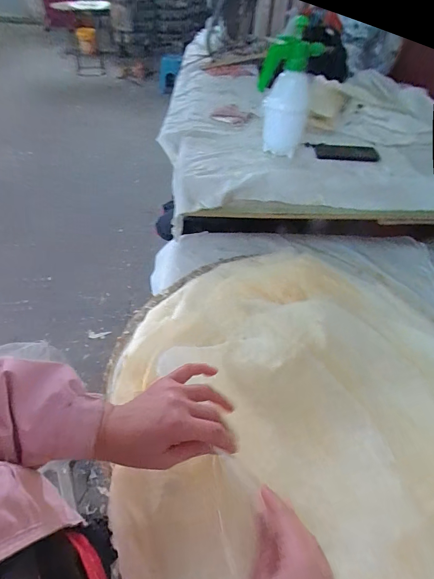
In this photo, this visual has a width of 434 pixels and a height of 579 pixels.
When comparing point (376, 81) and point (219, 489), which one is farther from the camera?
point (376, 81)

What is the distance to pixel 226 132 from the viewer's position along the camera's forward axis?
3.351 feet

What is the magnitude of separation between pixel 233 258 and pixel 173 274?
6.64 inches

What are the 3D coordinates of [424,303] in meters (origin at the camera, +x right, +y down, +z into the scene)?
(0.490, 0.033, 0.765)

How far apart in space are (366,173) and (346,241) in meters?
0.187

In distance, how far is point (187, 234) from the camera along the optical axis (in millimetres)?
940

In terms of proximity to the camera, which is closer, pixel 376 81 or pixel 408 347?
pixel 408 347

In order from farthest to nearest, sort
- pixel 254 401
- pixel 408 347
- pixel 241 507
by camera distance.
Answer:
pixel 408 347 > pixel 254 401 > pixel 241 507

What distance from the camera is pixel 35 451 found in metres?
0.293

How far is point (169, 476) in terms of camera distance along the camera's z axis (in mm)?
454

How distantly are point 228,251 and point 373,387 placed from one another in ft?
1.601

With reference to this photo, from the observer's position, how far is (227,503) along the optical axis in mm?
433

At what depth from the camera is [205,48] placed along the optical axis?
5.896ft

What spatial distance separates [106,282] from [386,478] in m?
1.631

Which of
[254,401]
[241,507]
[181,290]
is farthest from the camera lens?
[181,290]

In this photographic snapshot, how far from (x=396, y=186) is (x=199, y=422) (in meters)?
0.762

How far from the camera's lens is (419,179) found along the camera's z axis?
820mm

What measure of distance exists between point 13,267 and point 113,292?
1.920 ft

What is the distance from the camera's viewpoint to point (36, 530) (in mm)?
254

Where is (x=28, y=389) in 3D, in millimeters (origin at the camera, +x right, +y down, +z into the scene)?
(-180, 96, 310)

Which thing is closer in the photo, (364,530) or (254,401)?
(364,530)

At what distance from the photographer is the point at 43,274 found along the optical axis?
70.29 inches

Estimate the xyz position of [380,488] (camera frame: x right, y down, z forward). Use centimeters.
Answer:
(21.9, 26.5, 43.2)
